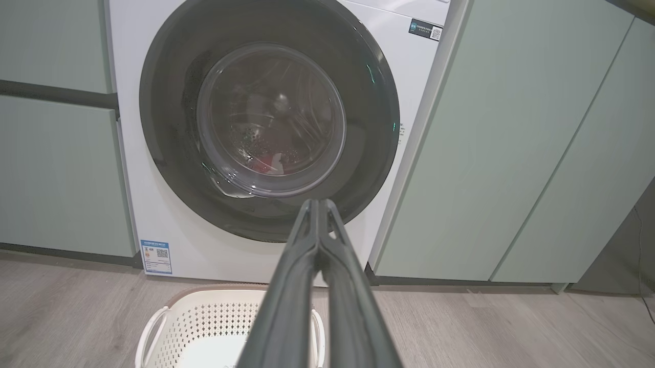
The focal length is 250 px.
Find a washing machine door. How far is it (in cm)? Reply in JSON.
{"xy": [268, 120], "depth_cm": 55.2}
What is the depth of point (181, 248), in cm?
65.3
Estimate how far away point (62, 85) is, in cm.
46.2
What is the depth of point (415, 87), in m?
0.521
